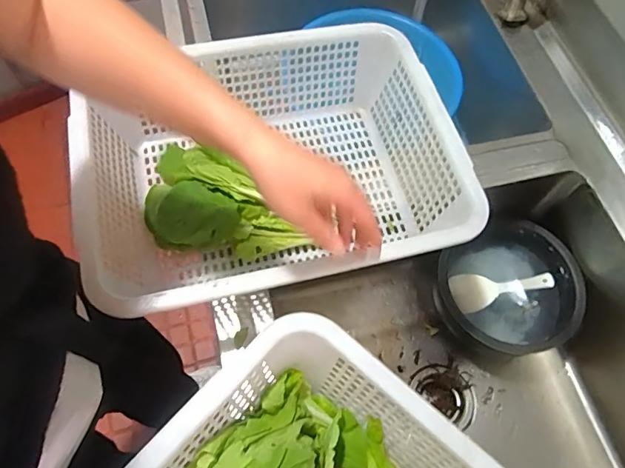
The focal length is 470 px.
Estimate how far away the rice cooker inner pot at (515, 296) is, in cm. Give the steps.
Edges: (434, 294), (585, 294)
Actual span ~ 25.6 cm
Span in pixels = 585 - 434 = 151 px
Distance = focal length * actual span / span in pixels = 470 * 25.6 / 151 = 79.7 cm
